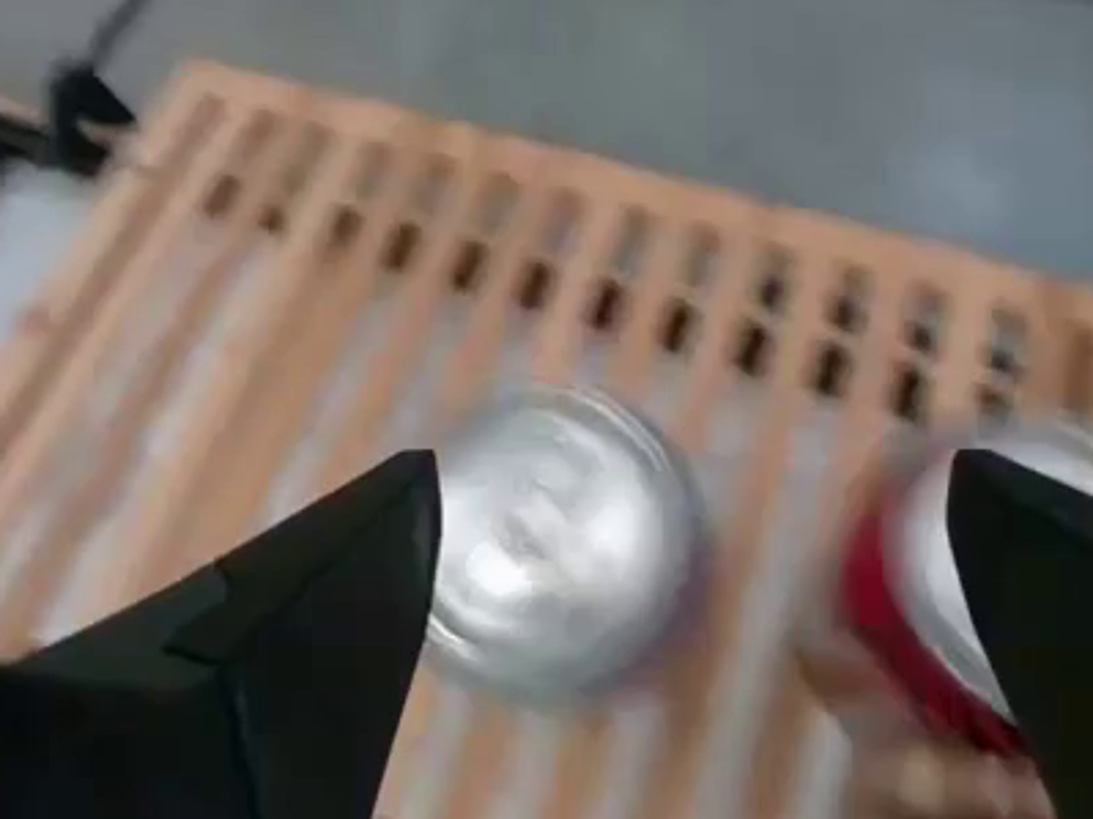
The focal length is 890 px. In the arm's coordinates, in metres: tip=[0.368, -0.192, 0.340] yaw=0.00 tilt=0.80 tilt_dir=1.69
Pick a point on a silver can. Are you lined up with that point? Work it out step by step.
Silver can: pixel (560, 576)
Where the gripper would land if it went straight down: (728, 660)
Error right in the picture ≈ -0.029 m
Error up in the picture ≈ 0.003 m
Picture right, in the arm's axes = (cos(yaw), sin(yaw)) = (cos(0.00), sin(0.00)) = (1.000, 0.000)
Picture up, in the arm's axes = (-sin(yaw), cos(yaw)) = (0.000, 1.000)
Move = error right × picture right + error up × picture up = -0.029 × (1.000, 0.000) + 0.003 × (0.000, 1.000) = (-0.029, 0.003) m
Goal = tip + move = (0.368, -0.192) + (-0.029, 0.003) = (0.339, -0.189) m
Distance to move = √((-0.029)² + 0.003²) = 0.029 m
Lined up (within 0.02 m)? 0.029 ≥ 0.02, so no
